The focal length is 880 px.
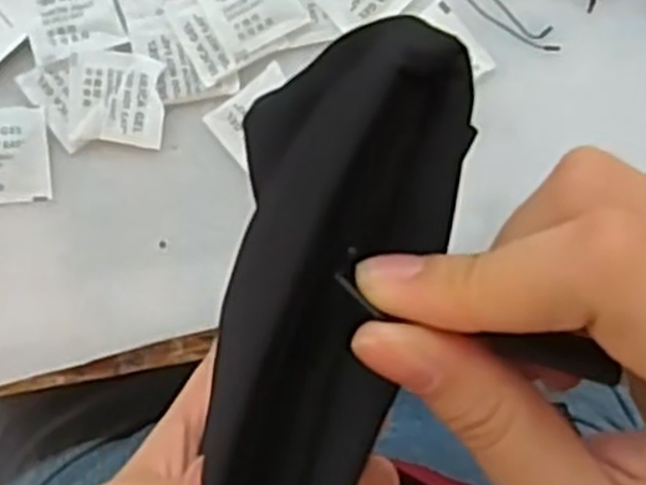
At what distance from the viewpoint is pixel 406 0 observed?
388 mm

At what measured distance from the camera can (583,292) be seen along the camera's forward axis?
0.131 m

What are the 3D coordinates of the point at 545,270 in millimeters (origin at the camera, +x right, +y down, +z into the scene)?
(35, 4, 135)

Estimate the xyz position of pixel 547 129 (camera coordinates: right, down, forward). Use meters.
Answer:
(0.103, -0.052, 0.392)

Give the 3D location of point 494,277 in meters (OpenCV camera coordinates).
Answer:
(0.028, 0.006, 0.141)

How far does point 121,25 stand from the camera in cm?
38.2

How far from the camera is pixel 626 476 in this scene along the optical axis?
0.531 feet

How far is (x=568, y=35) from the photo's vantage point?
0.388m

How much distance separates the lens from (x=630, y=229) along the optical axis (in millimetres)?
130

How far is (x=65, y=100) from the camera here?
0.380 m

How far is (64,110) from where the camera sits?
0.382 metres

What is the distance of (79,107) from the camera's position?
0.381 meters
